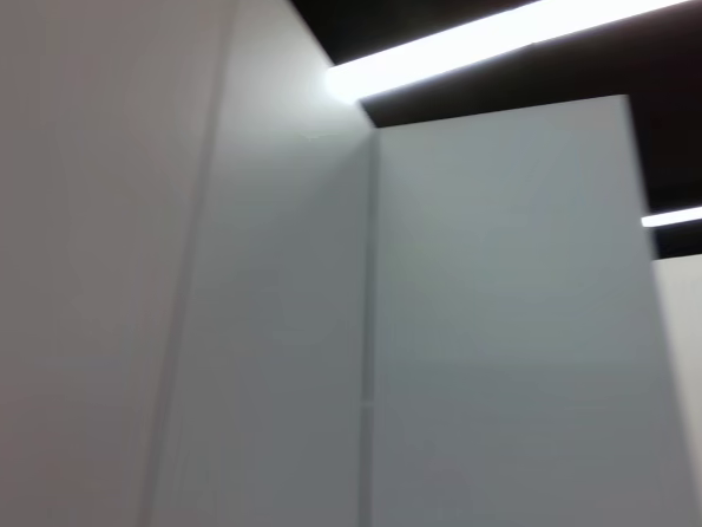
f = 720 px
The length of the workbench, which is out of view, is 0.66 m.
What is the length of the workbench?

0.66 m

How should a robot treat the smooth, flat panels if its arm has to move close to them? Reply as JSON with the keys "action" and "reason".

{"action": "move slowly and keep clear of the panels", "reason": "their smooth surfaces could be scratched or knocked"}

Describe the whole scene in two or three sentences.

The view looks upward past tall, smooth panels in pale grey and white tones. Above them is a very dark area crossed by bright white strip lights. The picture is somewhat blurry, and no loose objects are plainly visible.

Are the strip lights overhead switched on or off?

Switched on

distance from camera to the point at (176, 97) in inches? Reply in plain English.

It's 26.1 inches away.

